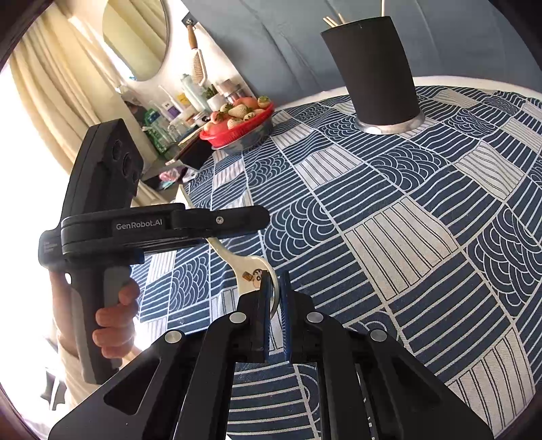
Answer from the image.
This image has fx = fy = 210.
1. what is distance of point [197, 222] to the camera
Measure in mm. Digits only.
114
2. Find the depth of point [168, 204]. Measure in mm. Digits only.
102
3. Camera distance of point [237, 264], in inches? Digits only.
5.9
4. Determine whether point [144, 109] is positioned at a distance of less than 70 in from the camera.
yes
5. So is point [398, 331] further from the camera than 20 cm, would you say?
no
